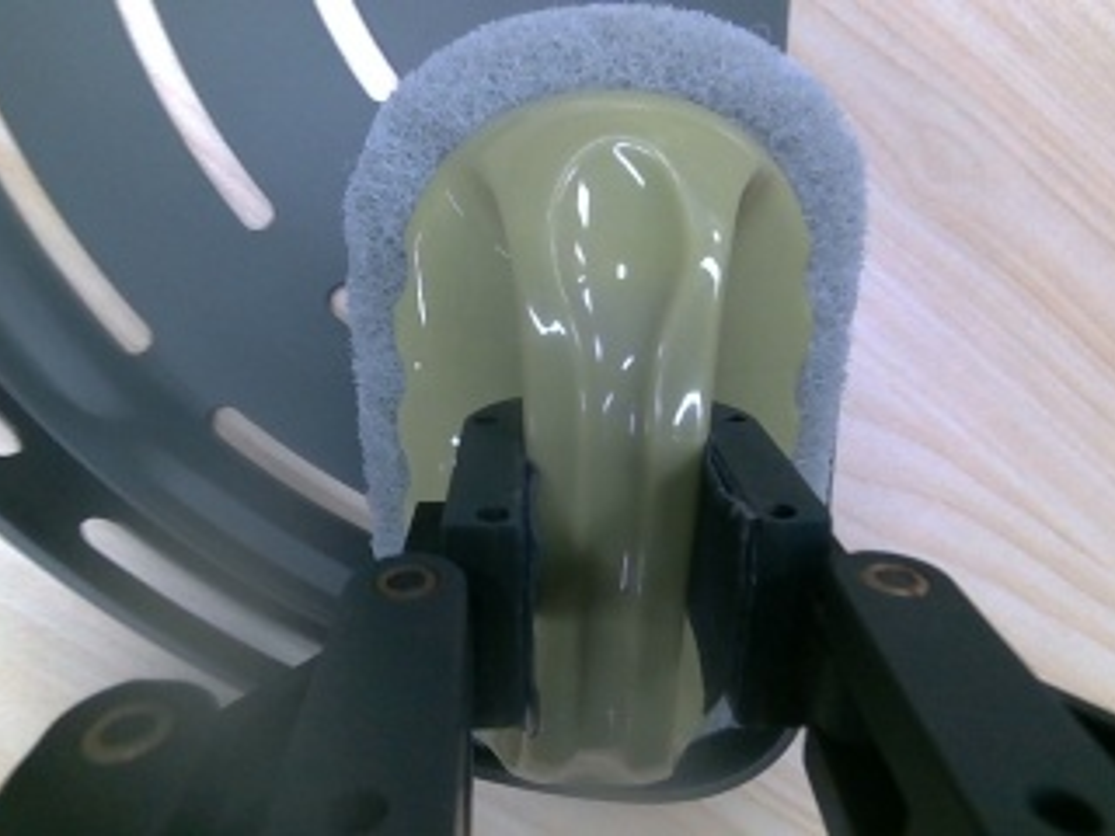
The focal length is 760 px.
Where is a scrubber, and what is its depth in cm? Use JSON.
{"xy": [604, 196], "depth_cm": 8.7}
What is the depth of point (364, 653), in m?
0.061
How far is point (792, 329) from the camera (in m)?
0.111
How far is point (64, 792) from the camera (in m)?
0.051
